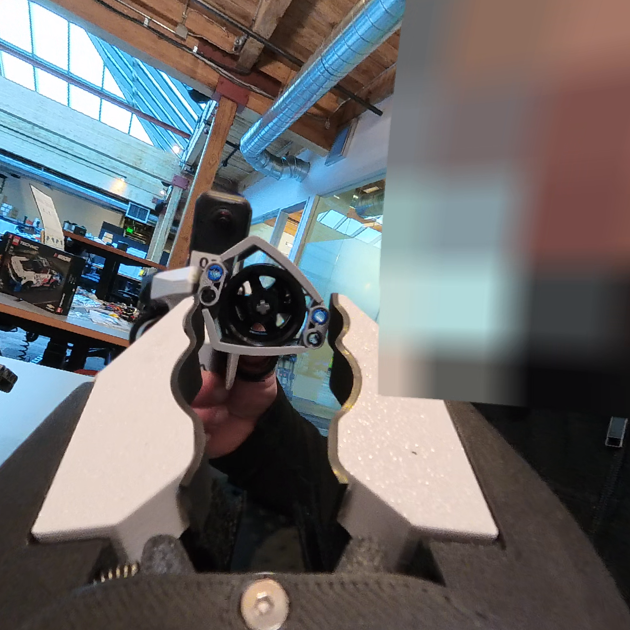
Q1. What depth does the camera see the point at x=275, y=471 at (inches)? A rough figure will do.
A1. 14in

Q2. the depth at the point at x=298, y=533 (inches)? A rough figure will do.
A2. 13in

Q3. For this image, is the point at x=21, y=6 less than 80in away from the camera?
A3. no

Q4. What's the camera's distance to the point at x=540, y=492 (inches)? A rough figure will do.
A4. 3in

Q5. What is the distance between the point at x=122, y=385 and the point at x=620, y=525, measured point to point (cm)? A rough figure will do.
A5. 27cm

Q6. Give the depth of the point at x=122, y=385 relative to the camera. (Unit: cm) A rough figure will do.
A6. 8cm

